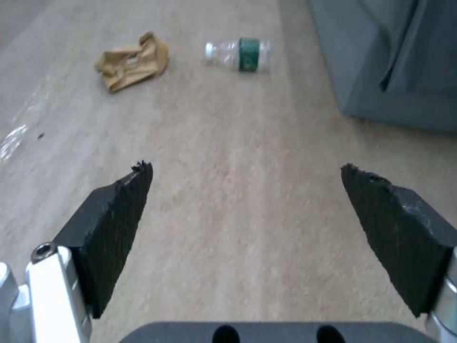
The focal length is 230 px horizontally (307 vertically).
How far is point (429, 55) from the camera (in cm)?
40.5
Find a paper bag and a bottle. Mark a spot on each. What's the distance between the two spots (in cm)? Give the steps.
Paper bag: at (133, 62), depth ≈ 55.3 cm
Bottle: at (241, 52), depth ≈ 60.4 cm
Gap across the image ≈ 26.4 cm
Depth gap = 60.4 - 55.3 = 5.1 cm
Straight-line distance = √(gap across the image² + depth gap²) = √(26.4² + 5.1²) = 26.9 cm
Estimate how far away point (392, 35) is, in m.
0.418
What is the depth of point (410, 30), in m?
0.386
